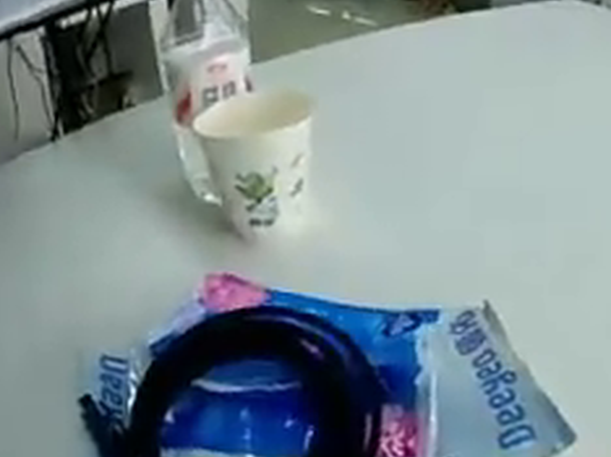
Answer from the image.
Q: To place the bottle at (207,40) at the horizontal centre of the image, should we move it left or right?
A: right
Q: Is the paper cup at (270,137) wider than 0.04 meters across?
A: yes
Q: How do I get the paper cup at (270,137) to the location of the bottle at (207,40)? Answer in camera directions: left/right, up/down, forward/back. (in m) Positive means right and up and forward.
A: [-0.046, 0.071, 0.011]
